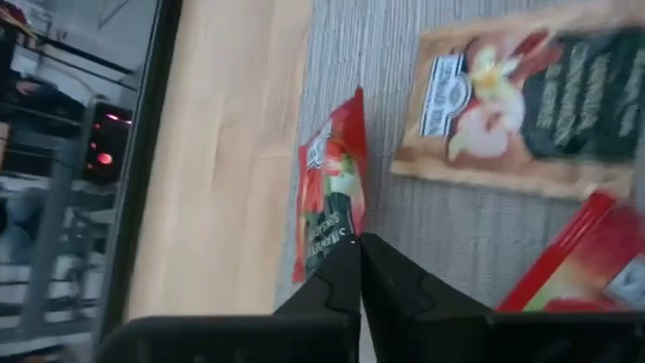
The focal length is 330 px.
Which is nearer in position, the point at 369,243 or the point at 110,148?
the point at 369,243

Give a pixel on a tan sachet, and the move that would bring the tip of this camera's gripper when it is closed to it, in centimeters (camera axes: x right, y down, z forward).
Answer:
(533, 96), offset (6.2, -5.0, 0.2)

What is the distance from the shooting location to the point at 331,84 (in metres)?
0.179

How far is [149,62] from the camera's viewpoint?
325 millimetres

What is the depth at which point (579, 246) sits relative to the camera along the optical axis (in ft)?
0.305

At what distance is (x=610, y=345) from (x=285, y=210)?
0.158 metres

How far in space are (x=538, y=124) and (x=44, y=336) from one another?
9.014 ft

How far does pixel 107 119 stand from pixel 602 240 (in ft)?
7.805

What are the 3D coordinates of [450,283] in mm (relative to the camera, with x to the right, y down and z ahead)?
(46, 36, 119)

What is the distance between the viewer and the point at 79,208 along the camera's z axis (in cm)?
201.3

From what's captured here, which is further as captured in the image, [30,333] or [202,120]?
[30,333]

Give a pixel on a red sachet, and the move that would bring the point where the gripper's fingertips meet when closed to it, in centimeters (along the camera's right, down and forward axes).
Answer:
(574,264), offset (6.2, 0.4, -1.7)

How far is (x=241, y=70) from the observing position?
24.2 cm

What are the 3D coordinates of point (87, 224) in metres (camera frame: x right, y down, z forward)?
(-1.507, 0.249, 2.044)

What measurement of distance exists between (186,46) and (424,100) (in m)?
0.268

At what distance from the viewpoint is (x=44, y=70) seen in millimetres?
2171

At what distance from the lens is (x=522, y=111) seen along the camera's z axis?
11.3cm

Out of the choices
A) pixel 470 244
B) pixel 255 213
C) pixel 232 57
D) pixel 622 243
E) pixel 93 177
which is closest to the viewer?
pixel 622 243

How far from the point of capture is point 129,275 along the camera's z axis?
303 mm
